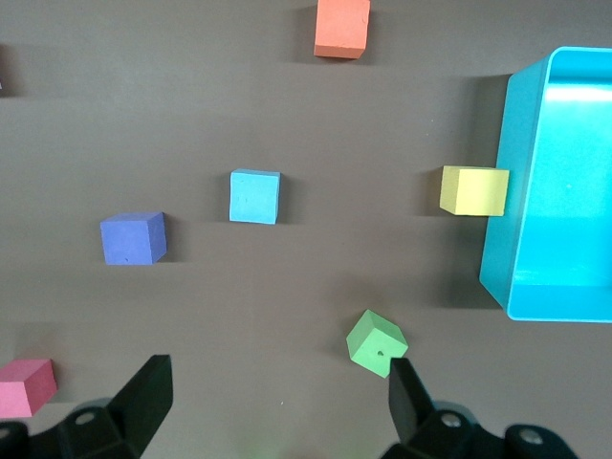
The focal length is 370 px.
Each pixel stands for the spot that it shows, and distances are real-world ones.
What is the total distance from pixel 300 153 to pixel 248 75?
124 millimetres

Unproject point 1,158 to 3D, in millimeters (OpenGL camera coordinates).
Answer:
(-429, 102, -513)

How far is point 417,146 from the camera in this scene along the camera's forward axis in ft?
1.688

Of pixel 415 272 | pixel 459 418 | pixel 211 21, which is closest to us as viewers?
pixel 459 418

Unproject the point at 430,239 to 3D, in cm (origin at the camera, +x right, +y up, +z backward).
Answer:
(18.1, -1.3, -54.6)

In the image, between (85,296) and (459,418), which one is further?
(85,296)

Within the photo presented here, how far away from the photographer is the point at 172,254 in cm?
54.7

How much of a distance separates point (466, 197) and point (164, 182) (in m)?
0.409

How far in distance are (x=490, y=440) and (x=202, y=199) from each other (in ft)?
1.584

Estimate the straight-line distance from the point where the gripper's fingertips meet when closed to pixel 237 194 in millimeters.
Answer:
333

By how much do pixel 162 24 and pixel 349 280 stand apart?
1.422 feet

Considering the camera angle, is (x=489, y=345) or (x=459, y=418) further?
(x=489, y=345)

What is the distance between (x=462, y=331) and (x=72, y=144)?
0.639 m

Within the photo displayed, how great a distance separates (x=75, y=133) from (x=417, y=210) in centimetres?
49.2

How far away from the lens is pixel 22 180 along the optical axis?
20.47 inches

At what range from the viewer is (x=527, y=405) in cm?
61.7

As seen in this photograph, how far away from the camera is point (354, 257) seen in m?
0.551

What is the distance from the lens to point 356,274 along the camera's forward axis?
1.829 feet

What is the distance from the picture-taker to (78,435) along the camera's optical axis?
9.7 cm

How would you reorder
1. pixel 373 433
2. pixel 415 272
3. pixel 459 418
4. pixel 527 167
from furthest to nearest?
pixel 373 433, pixel 415 272, pixel 527 167, pixel 459 418

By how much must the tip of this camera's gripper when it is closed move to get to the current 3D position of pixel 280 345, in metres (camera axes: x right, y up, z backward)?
(-0.033, -0.122, -0.421)

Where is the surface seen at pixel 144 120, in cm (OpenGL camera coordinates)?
(-22.3, 15.2, -50.2)

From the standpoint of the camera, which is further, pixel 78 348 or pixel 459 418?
pixel 78 348

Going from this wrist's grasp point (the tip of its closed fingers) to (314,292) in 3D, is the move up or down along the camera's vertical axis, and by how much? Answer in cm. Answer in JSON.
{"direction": "down", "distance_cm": 3.3}

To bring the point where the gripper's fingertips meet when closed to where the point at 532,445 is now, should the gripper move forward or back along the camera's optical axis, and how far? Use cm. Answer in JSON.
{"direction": "back", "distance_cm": 7.2}

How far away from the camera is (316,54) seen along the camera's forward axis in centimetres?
47.2

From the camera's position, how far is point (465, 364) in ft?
1.956
